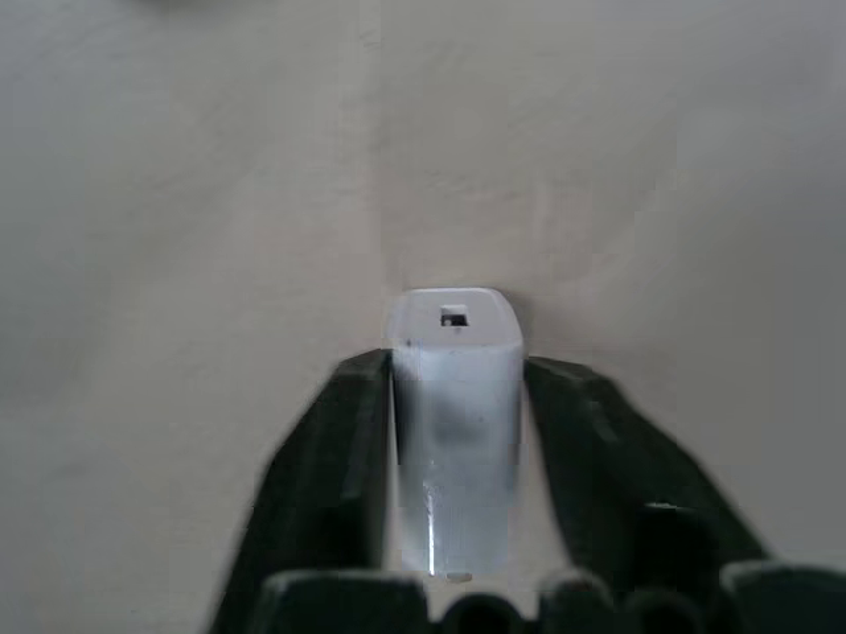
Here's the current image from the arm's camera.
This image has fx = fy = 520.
est. length of the white charger at (454, 396):
0.054 m.
depth of the white charger at (454, 396):
0.088 m.
gripper opening for the white charger at (454, 396):
0.022 m.
